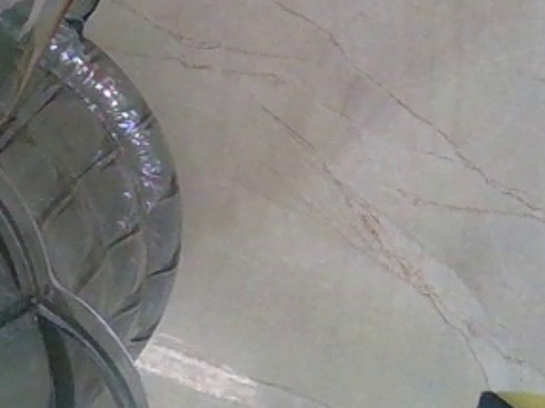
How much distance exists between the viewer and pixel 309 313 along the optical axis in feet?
0.680

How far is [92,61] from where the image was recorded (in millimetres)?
157

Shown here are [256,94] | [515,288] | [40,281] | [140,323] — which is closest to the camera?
[40,281]

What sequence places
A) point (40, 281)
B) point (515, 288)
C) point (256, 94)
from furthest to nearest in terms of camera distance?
point (515, 288), point (256, 94), point (40, 281)

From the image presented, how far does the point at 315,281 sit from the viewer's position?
0.205 m

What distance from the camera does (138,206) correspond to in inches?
6.17

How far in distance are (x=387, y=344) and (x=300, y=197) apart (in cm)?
4.8

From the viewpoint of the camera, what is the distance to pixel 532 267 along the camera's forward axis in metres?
0.214

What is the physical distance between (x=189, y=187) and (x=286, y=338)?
49mm

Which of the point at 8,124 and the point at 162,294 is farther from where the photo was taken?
the point at 162,294

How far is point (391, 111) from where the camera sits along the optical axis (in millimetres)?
197

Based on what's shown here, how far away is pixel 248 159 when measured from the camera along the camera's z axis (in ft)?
0.636

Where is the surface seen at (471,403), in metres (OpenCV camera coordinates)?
(0.053, 0.054, 0.222)

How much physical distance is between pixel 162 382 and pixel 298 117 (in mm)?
80

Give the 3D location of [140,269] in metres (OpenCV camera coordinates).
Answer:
(-0.028, 0.014, 0.159)

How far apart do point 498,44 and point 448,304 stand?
6.9cm

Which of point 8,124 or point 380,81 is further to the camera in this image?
point 380,81

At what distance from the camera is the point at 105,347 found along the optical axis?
9.5 centimetres

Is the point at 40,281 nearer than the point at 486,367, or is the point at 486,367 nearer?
the point at 40,281

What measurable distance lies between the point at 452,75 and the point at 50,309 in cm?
13.6

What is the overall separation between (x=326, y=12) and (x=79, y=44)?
65 millimetres

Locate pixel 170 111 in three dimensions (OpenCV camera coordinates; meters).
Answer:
(-0.026, -0.023, 0.187)

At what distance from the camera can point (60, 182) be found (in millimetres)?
122
